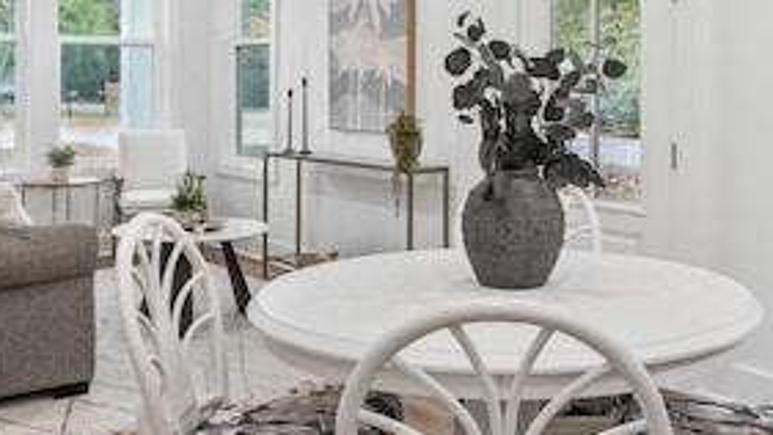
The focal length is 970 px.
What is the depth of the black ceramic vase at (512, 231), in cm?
203.1
